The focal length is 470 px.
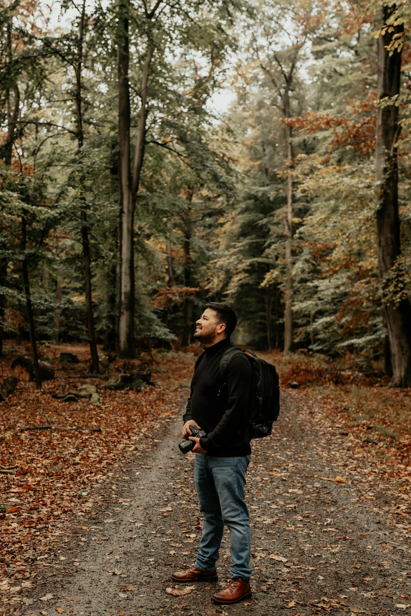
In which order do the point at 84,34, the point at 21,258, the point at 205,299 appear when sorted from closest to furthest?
the point at 21,258 < the point at 84,34 < the point at 205,299

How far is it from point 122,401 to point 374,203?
872cm

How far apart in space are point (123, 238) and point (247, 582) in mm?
13349

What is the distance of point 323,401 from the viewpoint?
41.1ft

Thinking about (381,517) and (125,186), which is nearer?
(381,517)

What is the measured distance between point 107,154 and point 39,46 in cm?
462

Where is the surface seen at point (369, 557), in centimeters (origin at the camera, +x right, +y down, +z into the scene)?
(153, 232, 435)

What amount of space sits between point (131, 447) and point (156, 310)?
13.0 metres

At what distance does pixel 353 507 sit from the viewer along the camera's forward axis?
18.4 ft

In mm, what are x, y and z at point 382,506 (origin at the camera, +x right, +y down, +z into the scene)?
(2140, 2399, 5648)

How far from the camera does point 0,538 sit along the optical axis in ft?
14.3

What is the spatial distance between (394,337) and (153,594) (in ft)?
35.7

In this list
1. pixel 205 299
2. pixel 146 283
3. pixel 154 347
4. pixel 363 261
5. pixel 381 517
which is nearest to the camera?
pixel 381 517

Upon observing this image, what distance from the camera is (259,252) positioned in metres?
30.9

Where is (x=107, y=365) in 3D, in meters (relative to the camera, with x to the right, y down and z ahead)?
(-3.36, 1.95, 15.98)

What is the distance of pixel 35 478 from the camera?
5.98 metres

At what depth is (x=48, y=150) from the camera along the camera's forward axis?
16.5 metres

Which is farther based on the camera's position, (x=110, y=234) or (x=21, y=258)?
(x=110, y=234)

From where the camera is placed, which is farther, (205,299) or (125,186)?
(205,299)

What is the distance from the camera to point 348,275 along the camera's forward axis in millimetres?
16734

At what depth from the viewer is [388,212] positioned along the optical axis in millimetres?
12953

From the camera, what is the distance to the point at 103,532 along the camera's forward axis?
4.70 meters

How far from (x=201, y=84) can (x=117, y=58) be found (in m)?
3.24
